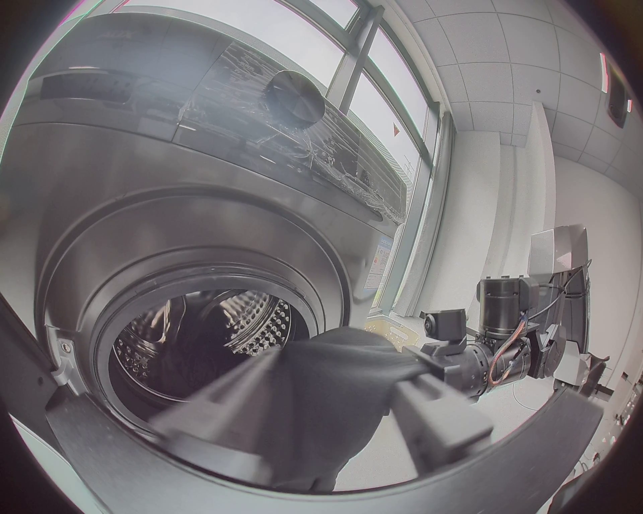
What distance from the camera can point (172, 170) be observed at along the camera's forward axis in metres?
0.096

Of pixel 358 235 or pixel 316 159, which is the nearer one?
pixel 316 159

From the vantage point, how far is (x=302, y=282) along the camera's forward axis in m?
0.226

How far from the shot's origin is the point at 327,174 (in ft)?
0.603

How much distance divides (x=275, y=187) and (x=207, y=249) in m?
0.084

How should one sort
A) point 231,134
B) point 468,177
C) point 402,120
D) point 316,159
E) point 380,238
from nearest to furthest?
point 231,134, point 316,159, point 380,238, point 402,120, point 468,177

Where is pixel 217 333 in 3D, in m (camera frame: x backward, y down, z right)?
(-0.443, 0.228, -0.305)

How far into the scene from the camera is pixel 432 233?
1821mm

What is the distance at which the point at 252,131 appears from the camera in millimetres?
119

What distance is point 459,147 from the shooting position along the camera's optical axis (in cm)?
177.2

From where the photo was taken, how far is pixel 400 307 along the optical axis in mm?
1919

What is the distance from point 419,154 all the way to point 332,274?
7.170 feet

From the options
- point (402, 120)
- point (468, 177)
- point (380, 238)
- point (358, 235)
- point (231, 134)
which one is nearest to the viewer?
point (231, 134)

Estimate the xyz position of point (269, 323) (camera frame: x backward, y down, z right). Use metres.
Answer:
(-0.531, 0.218, -0.166)

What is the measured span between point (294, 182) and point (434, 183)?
227.9 centimetres

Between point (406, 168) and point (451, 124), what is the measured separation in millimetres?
1335

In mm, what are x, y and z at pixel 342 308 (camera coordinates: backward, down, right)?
(-301, 92, 39)

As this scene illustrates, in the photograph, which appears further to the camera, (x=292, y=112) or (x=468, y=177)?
(x=468, y=177)

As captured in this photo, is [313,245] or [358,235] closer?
[313,245]

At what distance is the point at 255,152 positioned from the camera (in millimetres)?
129

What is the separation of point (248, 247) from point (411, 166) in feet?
6.797

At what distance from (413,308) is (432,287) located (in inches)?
13.99

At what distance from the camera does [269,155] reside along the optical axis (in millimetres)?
138
